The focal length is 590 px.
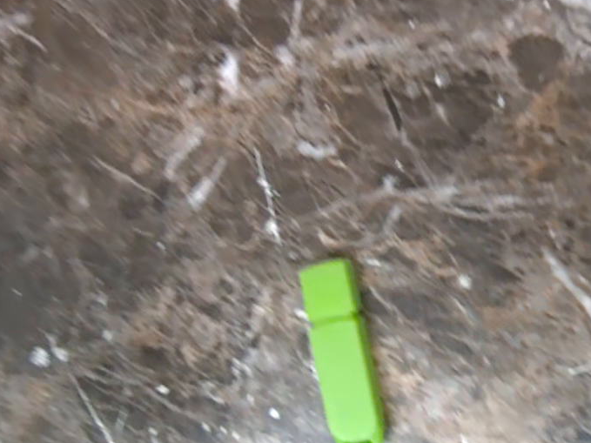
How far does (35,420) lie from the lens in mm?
279

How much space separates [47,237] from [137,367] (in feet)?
0.233

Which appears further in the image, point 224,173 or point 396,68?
point 224,173

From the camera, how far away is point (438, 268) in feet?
0.631

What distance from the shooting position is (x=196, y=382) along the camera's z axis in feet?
0.782

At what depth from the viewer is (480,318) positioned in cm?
18.6

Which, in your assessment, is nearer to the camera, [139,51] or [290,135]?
[290,135]

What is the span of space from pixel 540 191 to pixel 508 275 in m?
0.027

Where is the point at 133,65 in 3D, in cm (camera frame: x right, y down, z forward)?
(-6.6, -6.2, 25.1)

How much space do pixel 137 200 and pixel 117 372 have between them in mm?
68

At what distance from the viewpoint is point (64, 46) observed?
0.269 m

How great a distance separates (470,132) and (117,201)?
0.491 feet

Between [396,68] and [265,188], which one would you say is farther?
[265,188]

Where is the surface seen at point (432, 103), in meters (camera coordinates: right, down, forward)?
(0.047, -0.038, 0.192)

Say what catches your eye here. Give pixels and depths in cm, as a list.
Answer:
- green capped usb stick (342,355): 19.9 cm

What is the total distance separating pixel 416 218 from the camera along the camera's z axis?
195mm

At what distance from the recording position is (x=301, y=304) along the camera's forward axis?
0.216m

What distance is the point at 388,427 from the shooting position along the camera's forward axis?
20.1 cm
